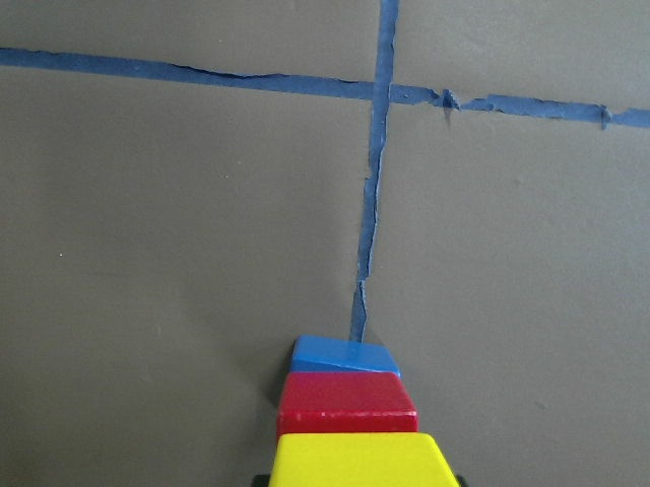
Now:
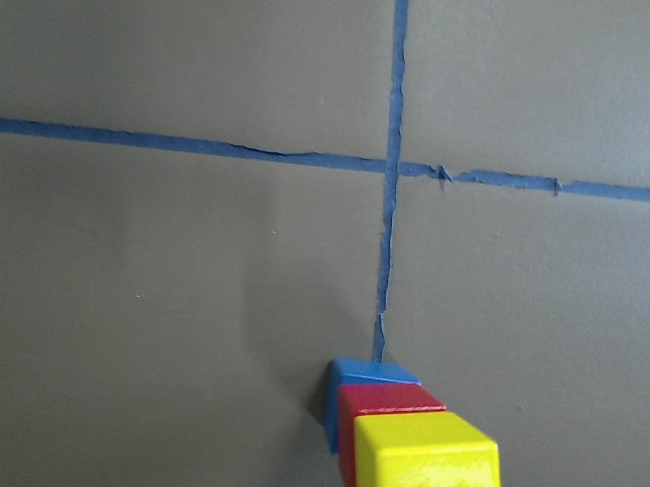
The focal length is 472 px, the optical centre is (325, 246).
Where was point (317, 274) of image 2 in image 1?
[282, 230]
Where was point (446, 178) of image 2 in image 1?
[453, 105]
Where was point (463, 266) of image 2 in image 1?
[473, 221]
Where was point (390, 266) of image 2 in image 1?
[376, 220]
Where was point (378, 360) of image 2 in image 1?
[357, 339]
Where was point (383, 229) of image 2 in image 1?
[368, 173]
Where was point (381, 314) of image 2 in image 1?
[362, 281]
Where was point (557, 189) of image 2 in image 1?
[604, 120]
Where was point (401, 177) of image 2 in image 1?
[394, 104]
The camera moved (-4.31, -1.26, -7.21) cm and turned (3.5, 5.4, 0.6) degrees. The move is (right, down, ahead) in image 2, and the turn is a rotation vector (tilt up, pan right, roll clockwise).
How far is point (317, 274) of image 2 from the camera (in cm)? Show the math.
In image 1: (282, 230)
Lens distortion: small
With the camera's turn undone = (282, 230) rotated by (-3.5, -5.4, -0.6) degrees = (237, 260)
Disparity in x = 237 - 317 = -80 px
Pixels from centre = 237 - 325 = -88 px
Depth = (focal length * move right - pixels from centre * move ahead) / disparity = (472 * (-4.31) - (-88) * (-7.21)) / (-80) = (-2034.32 - 634.48) / (-80) = -2668.8 / (-80) = 33.4 cm
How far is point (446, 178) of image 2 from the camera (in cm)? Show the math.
In image 1: (453, 105)
Lens distortion: small
With the camera's turn undone = (453, 105) rotated by (-3.5, -5.4, -0.6) degrees = (403, 137)
Disparity in x = 403 - 446 = -43 px
Pixels from centre = 403 - 325 = 78 px
Depth = (focal length * move right - pixels from centre * move ahead) / disparity = (472 * (-4.31) - 78 * (-7.21)) / (-43) = (-2034.32 - (-562.38)) / (-43) = -1471.94 / (-43) = 34.2 cm
